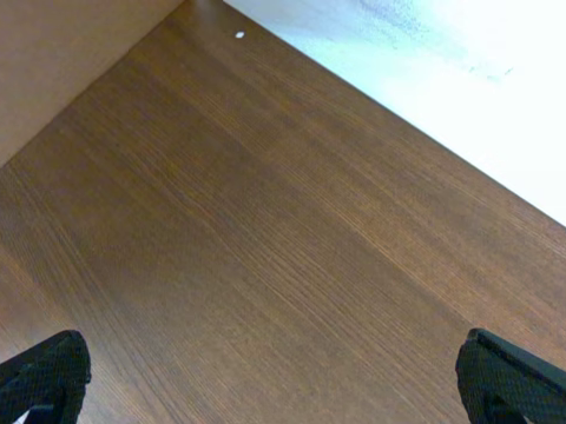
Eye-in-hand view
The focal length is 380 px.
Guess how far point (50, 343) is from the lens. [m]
Around 0.082m.

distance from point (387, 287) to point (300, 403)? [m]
Around 0.146m.

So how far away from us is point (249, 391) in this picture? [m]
Around 0.382m.

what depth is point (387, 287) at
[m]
Around 0.405m.

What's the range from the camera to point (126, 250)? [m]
Around 0.438m.

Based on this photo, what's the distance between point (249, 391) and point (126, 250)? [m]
Around 0.207m.

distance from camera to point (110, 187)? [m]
Around 0.464m.

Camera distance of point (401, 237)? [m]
Around 0.421m.

